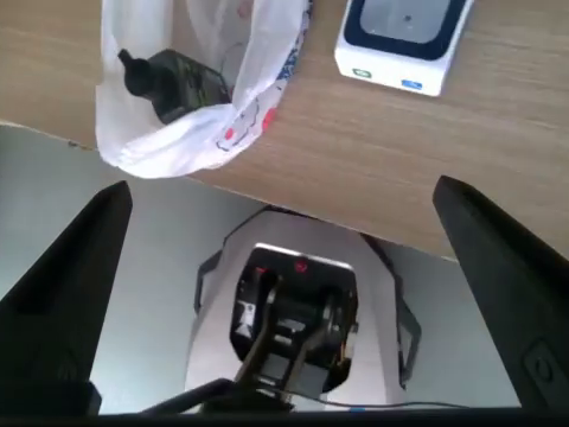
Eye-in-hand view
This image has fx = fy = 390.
How far away from the viewer does the bag seen at (157, 146) sit? Write numbers in words. Write 'NOT_FOUND' for anything that's not in the picture.
thirty-four centimetres

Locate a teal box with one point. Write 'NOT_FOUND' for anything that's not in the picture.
NOT_FOUND

